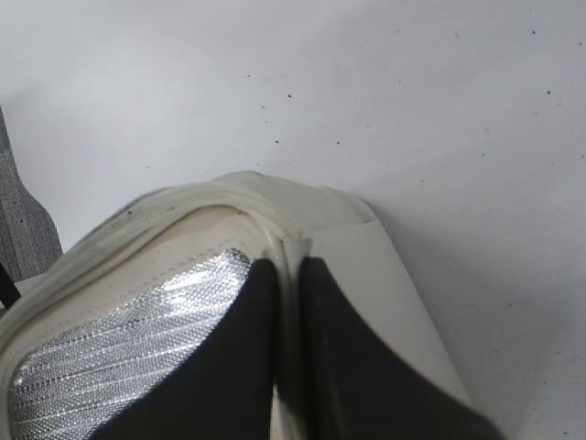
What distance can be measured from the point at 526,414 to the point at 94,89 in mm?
336

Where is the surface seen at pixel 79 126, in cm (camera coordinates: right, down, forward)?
(-16.1, -5.7, 33.8)

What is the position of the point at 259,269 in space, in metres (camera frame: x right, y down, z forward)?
(-0.009, 0.017, 0.111)

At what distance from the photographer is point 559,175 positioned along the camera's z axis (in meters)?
0.21

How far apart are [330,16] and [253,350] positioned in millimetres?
223

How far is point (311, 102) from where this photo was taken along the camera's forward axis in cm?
26.0

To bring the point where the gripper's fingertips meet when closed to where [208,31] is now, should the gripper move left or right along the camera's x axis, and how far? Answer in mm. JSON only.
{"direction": "left", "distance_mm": 55}

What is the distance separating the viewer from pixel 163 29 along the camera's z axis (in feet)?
1.00

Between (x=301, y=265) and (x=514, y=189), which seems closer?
(x=301, y=265)

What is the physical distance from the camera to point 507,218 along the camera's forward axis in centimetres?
21.8

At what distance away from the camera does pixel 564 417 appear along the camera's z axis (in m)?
0.21

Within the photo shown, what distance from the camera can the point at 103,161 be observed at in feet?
1.07

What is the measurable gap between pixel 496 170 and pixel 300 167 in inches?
4.10

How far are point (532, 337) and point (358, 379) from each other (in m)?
0.18

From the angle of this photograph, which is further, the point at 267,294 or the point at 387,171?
the point at 387,171

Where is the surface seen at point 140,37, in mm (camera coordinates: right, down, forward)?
(-107, -115, 314)

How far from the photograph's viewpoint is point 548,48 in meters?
0.21

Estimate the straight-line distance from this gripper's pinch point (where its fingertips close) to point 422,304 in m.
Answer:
0.13

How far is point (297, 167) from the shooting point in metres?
0.26

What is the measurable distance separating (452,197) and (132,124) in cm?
22.0

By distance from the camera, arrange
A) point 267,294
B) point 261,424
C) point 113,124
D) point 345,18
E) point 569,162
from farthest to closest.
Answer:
point 113,124, point 345,18, point 569,162, point 267,294, point 261,424

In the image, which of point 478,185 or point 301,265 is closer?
point 301,265

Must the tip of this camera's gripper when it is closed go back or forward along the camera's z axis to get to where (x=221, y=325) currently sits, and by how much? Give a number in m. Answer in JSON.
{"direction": "back", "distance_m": 0.034}

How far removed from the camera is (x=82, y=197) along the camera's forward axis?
33.6 cm

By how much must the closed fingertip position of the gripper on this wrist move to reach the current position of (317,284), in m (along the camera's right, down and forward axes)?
(0.006, -0.007, -0.020)

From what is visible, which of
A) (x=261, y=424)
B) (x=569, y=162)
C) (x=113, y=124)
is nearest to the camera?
(x=261, y=424)

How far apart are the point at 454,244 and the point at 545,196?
4.6 cm
